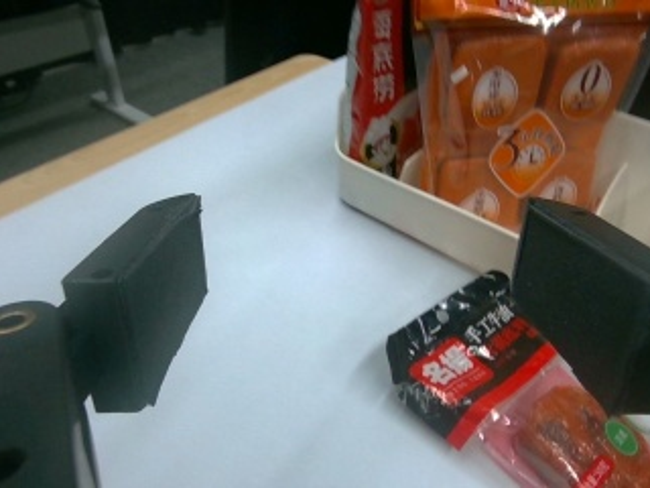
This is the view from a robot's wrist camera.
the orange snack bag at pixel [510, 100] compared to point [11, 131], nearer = the orange snack bag at pixel [510, 100]
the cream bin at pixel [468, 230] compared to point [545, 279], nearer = point [545, 279]
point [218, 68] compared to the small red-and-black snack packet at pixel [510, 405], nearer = the small red-and-black snack packet at pixel [510, 405]
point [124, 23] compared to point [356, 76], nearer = point [356, 76]
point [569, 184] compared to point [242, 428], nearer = point [242, 428]
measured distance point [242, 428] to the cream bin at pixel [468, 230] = 18.6 centimeters
